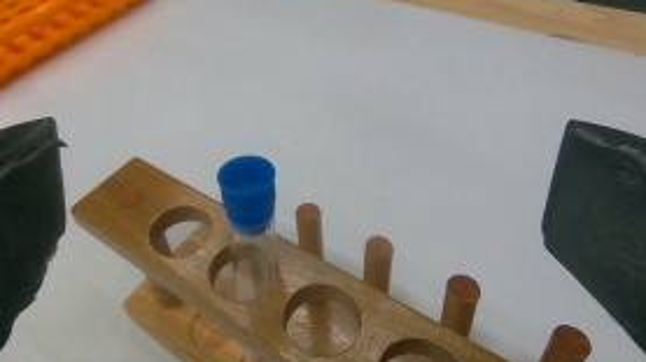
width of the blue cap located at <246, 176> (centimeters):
1.4
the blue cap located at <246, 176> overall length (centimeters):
2.1
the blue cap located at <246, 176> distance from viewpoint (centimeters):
14.2
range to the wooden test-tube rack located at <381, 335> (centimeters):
14.2
